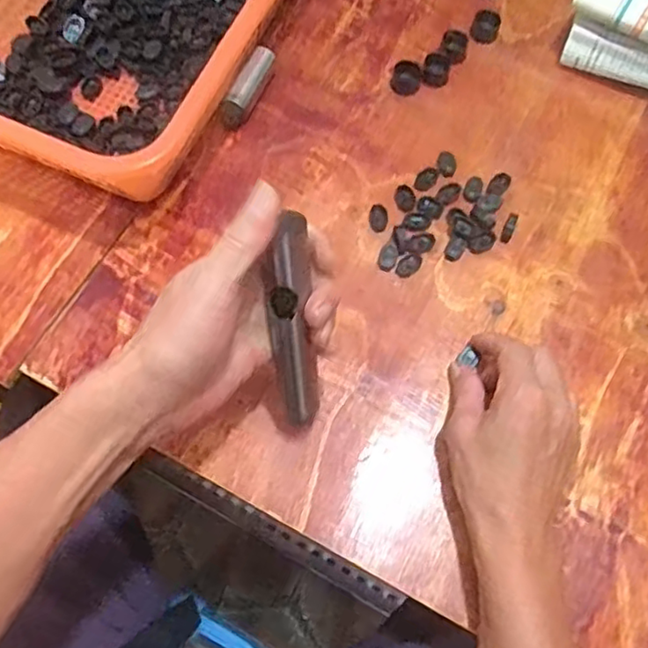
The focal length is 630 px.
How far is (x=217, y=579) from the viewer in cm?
101.3

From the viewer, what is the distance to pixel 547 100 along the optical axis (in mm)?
554

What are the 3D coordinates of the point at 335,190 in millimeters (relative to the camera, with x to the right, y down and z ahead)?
(9, -109, 519)

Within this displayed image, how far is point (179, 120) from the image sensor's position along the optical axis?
43.7 cm

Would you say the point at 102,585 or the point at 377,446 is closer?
the point at 377,446

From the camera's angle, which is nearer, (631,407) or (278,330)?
(278,330)

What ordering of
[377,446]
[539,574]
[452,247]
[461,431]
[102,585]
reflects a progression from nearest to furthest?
1. [539,574]
2. [461,431]
3. [377,446]
4. [452,247]
5. [102,585]

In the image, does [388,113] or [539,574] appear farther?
[388,113]

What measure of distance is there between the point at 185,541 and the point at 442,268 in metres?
0.727

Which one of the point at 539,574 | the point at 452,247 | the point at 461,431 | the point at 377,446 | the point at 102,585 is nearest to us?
the point at 539,574

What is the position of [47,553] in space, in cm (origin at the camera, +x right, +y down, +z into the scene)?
(-14.4, 11.9, 32.8)

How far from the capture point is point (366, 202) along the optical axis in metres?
0.515

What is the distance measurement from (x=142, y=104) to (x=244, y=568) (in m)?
0.755

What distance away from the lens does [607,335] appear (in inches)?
18.73

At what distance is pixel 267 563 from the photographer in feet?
3.349

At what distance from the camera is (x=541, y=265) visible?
1.630 feet

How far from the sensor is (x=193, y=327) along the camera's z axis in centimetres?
31.0

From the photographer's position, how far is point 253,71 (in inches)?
21.35

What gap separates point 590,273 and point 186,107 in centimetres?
32.7

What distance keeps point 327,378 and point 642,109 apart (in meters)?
0.370

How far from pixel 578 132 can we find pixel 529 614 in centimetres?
38.9

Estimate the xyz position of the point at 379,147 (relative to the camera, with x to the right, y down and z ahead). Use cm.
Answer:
(4.7, -14.9, 53.3)

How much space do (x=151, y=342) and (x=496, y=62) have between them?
42.2 cm
